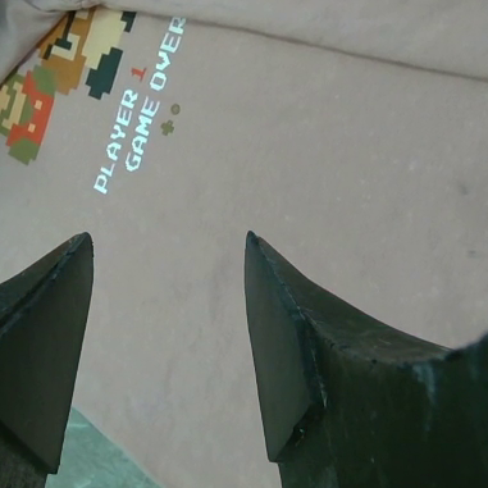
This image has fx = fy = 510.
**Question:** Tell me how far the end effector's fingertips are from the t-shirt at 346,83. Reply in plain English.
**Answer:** From the end effector fingertips to the t-shirt at 346,83 it is 185 millimeters.

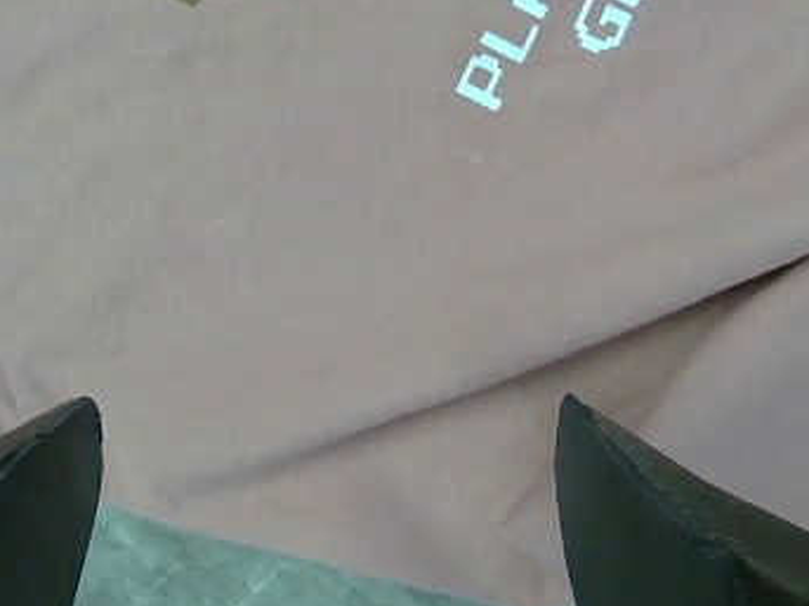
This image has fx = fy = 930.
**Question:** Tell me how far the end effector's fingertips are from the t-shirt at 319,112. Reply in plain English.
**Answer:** From the end effector fingertips to the t-shirt at 319,112 it is 133 millimeters.

